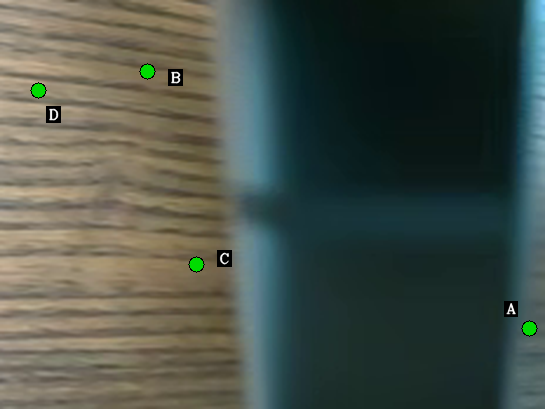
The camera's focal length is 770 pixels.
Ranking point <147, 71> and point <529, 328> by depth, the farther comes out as point <529, 328>.
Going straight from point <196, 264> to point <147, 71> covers 0.029 metres.
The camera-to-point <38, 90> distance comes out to 0.104 metres.
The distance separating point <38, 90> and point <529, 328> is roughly 0.095 metres.
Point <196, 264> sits 0.116 metres from the camera.
